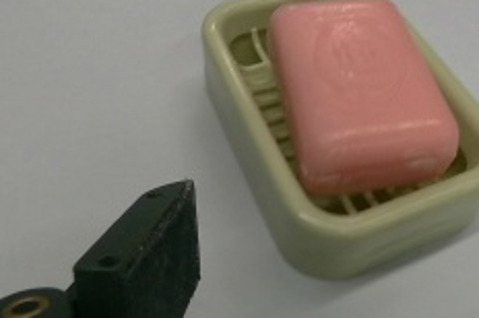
<question>The gripper's maximum opening is 3 centimeters. Is the pink soap bar too wide to go between the fingers? (Y/N)</question>
<answer>Y</answer>
<question>Could you work out how the pink soap bar @ column 372, row 120 must move to reach the soap dish @ column 341, row 234, in terms of the camera's left/right, up/down and forward/back?</question>
<answer>left: 1.1 centimeters / down: 3.6 centimeters / back: 0.8 centimeters</answer>
